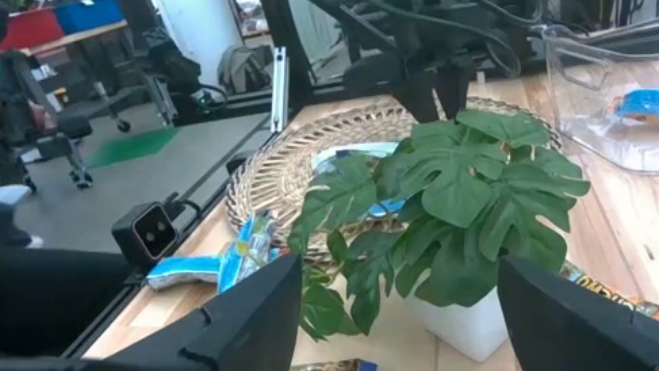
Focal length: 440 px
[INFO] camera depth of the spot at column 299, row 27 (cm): 75.8
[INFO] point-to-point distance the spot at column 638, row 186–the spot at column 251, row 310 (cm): 39.4
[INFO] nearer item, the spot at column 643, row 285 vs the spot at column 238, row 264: spot at column 643, row 285
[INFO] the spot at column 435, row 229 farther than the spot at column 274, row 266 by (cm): 9.3
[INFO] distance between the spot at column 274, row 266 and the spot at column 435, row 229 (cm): 11.0
